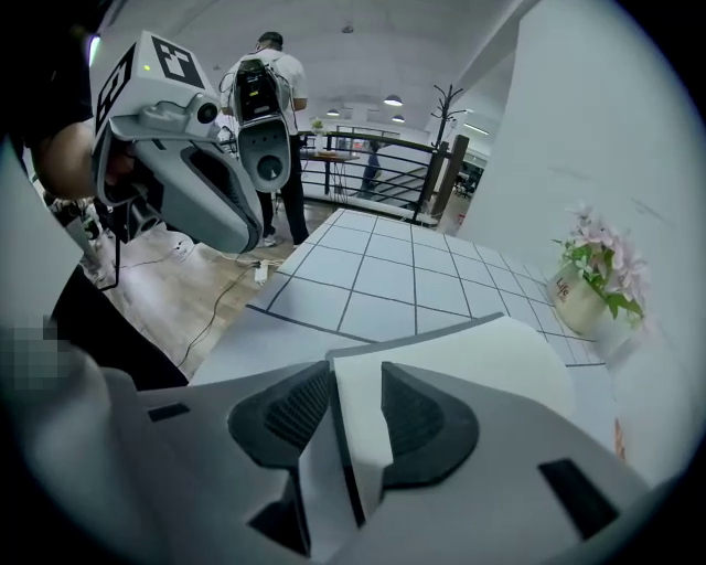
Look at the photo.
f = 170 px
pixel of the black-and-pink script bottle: Not found
railing position in the image: (382, 164)
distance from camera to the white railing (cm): Can't see any white railing
